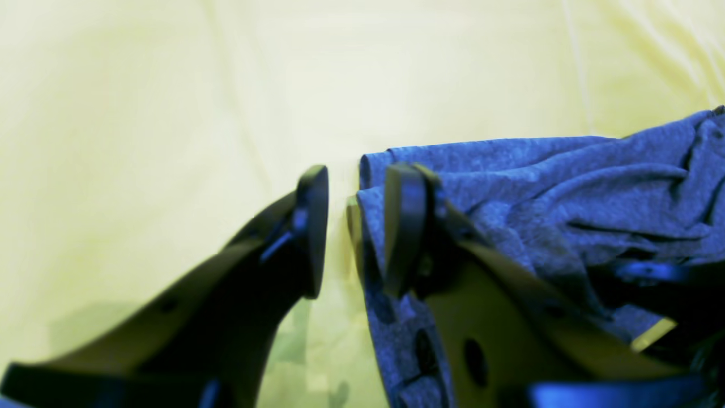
From where the picture was taken, point (265, 198) is about 17.7 cm away.
The picture puts point (84, 318) at a depth of 15.0 cm.
Along the camera's viewing axis, point (482, 263) is 7.4 cm out.
From the camera's viewpoint, the closer of point (232, 41) and point (634, 56) is point (232, 41).
